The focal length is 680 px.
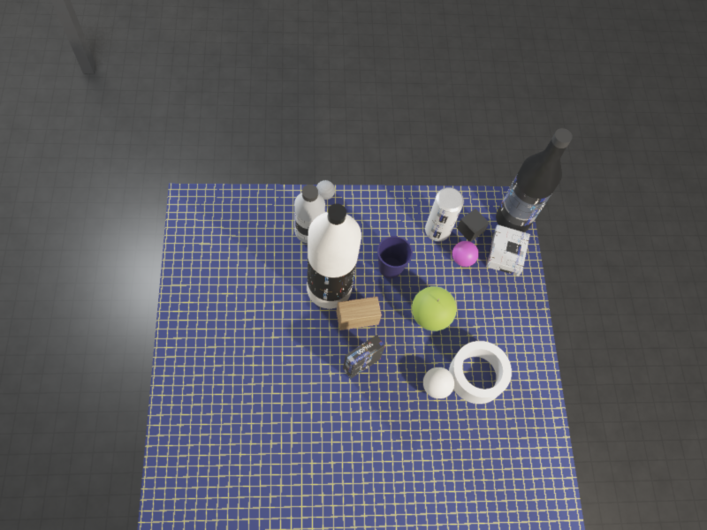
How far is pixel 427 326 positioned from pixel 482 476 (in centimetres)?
28.5

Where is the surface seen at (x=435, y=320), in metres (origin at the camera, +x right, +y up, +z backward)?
(0.152, -0.102, -1.262)

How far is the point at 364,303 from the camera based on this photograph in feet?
4.192

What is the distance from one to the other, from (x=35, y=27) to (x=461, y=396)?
7.239 ft

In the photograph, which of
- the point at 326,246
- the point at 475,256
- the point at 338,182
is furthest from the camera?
the point at 338,182

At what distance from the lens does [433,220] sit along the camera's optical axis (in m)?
1.340

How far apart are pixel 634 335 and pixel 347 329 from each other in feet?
4.246

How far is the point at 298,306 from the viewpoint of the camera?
4.338 ft

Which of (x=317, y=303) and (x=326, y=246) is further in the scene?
(x=317, y=303)

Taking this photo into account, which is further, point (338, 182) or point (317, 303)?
point (338, 182)

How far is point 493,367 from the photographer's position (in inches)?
51.10

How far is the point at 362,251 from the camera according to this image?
1381 millimetres

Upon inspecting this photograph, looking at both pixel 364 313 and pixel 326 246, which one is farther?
pixel 364 313

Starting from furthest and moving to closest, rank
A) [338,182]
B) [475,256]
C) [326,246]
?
[338,182], [475,256], [326,246]

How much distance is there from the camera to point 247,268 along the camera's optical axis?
4.424 ft

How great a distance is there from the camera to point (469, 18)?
8.935 feet

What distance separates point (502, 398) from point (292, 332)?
16.29 inches

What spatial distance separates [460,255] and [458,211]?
9.9cm

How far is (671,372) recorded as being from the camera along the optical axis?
2.165 meters

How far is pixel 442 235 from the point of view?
1.374 meters

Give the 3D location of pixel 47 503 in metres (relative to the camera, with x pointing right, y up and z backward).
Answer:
(-0.844, -0.659, -1.877)

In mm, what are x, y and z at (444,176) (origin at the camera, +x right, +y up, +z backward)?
(320, 314, -2407)

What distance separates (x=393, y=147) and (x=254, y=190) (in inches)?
43.73
